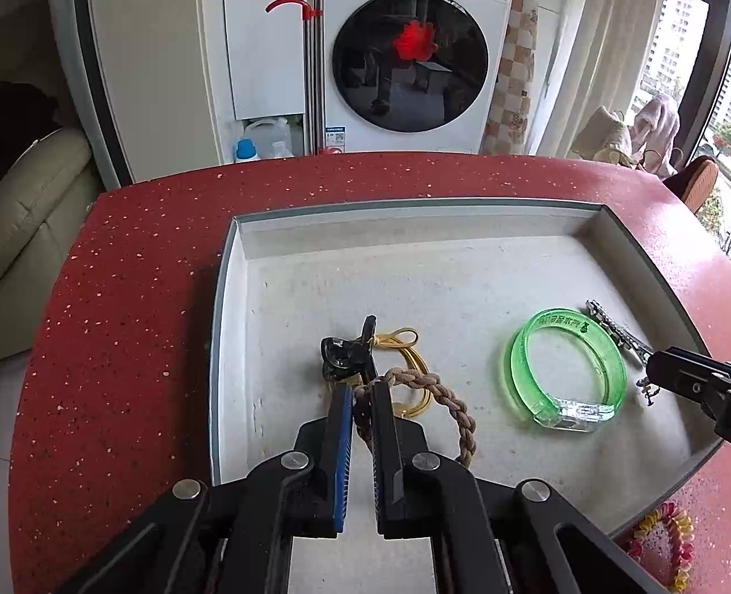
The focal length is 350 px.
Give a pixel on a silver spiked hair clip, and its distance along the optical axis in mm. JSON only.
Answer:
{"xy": [613, 325], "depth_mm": 192}

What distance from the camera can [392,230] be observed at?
227mm

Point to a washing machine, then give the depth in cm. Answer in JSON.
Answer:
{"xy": [409, 50], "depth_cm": 86.1}

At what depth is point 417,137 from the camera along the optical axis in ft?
3.637

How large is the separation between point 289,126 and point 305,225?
101.5 cm

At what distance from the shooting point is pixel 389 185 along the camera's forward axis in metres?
0.293

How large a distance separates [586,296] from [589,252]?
5.7 cm

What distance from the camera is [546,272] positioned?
0.752 ft

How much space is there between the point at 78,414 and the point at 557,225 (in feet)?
1.192

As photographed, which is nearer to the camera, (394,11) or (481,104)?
(394,11)

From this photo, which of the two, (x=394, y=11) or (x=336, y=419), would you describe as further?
(x=394, y=11)

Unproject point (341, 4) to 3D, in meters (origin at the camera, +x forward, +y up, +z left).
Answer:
(0.718, 0.812, 0.065)

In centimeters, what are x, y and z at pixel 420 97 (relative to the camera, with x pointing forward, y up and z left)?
(99.3, 64.6, -17.9)

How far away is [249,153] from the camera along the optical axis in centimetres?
95.6

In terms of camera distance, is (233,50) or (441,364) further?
(233,50)

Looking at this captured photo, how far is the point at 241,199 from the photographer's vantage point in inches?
10.71

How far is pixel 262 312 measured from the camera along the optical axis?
19.5cm

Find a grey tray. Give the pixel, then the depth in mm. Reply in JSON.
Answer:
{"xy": [244, 311], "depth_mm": 194}

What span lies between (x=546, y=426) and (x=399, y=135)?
1.123 m

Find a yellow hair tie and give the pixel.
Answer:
(404,345)

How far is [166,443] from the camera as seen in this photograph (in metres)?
0.145

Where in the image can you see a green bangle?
(565, 362)

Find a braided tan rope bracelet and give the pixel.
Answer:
(448, 405)
